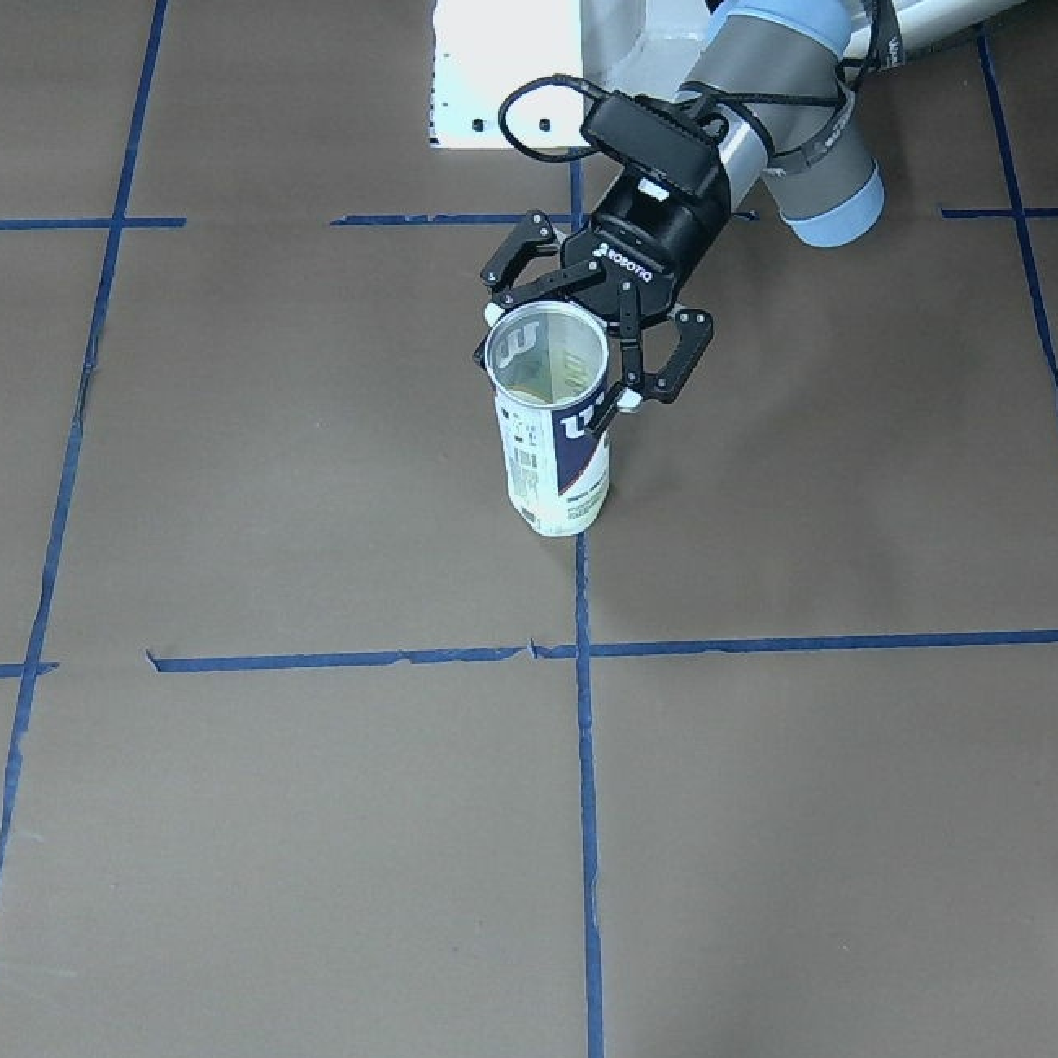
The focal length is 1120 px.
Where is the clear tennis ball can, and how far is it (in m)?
(547, 360), 0.764 m
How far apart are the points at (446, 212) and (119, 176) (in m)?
0.288
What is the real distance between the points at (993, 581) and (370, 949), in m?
0.527
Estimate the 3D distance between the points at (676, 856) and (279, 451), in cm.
43.9
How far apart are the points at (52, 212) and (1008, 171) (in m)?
0.852
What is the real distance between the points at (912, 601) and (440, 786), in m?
0.376
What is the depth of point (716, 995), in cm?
74.6
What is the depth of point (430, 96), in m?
1.036
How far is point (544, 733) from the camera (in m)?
0.809
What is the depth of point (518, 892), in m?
0.761
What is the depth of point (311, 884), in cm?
75.9
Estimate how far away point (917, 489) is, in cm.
89.8
